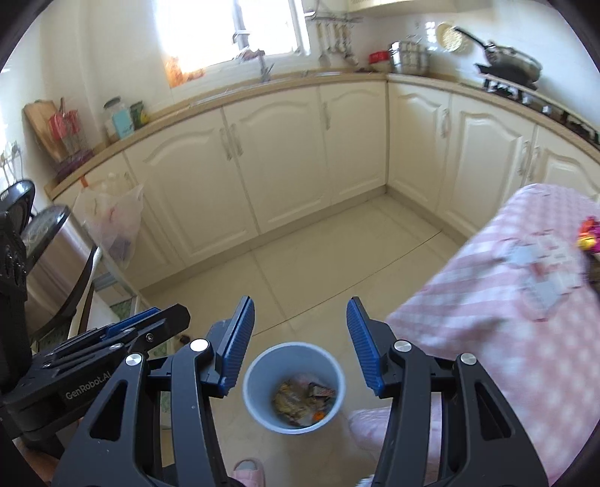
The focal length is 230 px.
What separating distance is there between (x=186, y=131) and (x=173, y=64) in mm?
739

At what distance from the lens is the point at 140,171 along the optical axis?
733 millimetres

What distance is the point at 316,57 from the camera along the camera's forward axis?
48.21 inches

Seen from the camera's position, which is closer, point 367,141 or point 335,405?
point 335,405

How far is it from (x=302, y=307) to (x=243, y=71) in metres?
1.372

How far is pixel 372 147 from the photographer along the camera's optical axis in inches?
46.25

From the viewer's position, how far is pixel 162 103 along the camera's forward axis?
1.013 meters

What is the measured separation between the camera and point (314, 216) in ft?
4.258

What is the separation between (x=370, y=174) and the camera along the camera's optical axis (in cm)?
129.0

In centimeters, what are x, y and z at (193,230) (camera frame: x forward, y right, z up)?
(100.3, -49.4, 6.5)

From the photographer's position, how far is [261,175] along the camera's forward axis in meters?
1.005

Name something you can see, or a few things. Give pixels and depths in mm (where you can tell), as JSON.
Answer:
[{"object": "pink checked cloth", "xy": [525, 318]}, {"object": "grey trash bin", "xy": [294, 388], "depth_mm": 634}, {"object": "tiled floor", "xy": [330, 259], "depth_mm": 1115}]

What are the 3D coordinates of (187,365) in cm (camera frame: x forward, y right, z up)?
(6.3, -3.8, -4.1)

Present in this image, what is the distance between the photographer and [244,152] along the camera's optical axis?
2.963 feet

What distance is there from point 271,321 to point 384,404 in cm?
55.3

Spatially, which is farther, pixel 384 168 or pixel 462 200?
pixel 384 168

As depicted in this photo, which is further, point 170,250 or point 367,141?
point 367,141

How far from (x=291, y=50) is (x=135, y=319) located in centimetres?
183.5
